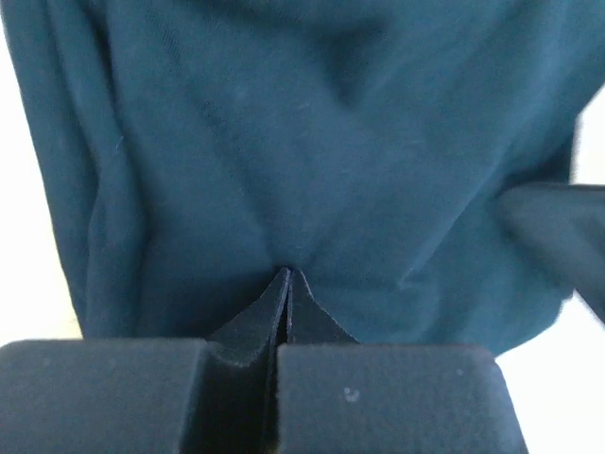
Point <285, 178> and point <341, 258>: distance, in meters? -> 0.041
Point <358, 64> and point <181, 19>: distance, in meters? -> 0.057
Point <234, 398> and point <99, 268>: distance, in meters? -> 0.083
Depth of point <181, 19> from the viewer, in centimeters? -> 9.9
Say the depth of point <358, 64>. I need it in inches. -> 4.8
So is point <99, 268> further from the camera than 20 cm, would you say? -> no
